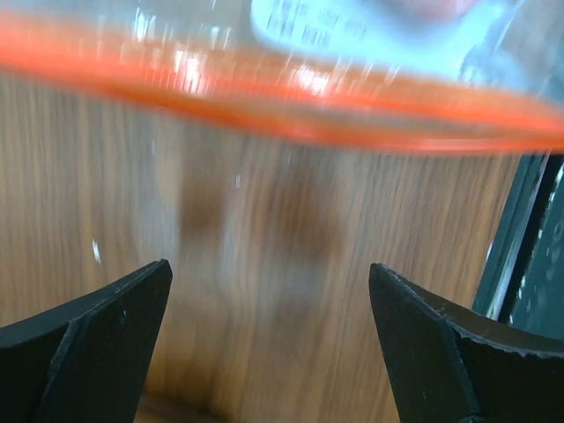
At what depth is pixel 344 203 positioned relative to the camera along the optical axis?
193 mm

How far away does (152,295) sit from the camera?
128 millimetres

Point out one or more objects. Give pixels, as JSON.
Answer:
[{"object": "zip strip", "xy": [291, 106]}]

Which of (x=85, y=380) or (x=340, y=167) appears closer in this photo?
(x=85, y=380)

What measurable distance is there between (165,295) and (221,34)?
0.126 metres

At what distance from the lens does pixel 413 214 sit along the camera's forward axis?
19.7 cm

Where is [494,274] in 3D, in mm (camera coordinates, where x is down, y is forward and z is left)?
(37, 210, -128)

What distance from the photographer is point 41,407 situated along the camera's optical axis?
2.76 inches

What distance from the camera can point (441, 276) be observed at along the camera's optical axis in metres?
0.207

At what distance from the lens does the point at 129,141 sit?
17.7cm

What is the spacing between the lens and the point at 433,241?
20.1 cm

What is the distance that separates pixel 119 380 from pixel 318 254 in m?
0.121

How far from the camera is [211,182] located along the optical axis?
0.607 feet

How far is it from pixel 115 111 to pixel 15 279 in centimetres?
11.1

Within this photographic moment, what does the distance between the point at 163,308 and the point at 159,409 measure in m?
0.115

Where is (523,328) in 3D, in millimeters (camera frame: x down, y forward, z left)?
(73, 217, -150)

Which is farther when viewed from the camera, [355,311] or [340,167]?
[355,311]

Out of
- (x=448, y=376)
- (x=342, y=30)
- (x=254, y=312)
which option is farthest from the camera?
(x=254, y=312)
